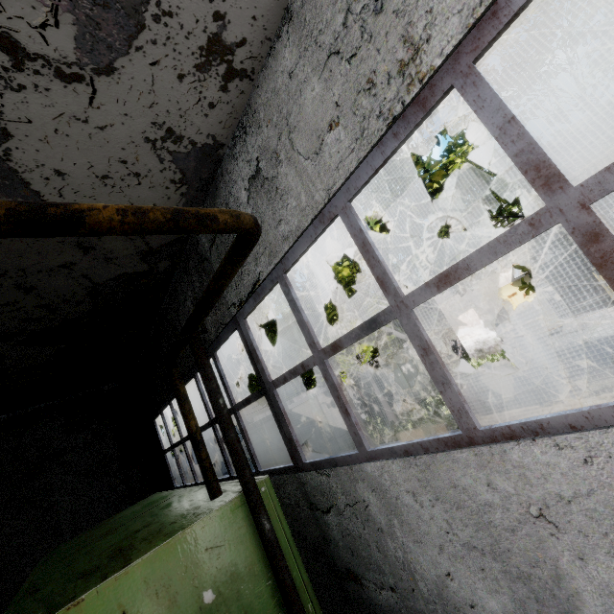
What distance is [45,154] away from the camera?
10.7 feet

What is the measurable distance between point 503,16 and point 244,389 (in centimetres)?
2296

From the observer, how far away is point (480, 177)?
5.04 m

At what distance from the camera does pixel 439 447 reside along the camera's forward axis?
2658mm

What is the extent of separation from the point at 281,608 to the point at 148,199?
4895mm

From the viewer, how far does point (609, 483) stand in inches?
71.9

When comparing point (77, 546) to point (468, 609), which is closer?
point (468, 609)

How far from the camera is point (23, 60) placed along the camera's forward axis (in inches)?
99.6

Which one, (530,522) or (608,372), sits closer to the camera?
(530,522)

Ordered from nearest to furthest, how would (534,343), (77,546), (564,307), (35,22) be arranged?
1. (35,22)
2. (77,546)
3. (534,343)
4. (564,307)

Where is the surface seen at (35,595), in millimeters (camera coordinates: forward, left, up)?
(2680, 2366, -2516)

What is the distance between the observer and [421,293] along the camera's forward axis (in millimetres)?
2533

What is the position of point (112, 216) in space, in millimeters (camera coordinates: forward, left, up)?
(1229, 778, 363)

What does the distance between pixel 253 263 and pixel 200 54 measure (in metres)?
2.26

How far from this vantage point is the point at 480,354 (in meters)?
24.0

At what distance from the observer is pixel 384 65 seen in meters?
2.39

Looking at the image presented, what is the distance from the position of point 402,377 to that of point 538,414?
1896 cm

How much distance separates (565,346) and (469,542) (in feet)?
59.4

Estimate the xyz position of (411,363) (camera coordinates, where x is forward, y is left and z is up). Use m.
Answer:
(21.30, -7.22, -3.89)

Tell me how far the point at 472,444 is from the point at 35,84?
15.8 feet

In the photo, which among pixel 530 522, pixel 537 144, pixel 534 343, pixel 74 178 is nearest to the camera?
pixel 537 144

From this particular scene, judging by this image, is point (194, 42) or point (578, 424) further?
point (194, 42)

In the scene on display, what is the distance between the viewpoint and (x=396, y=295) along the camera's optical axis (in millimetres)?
2709
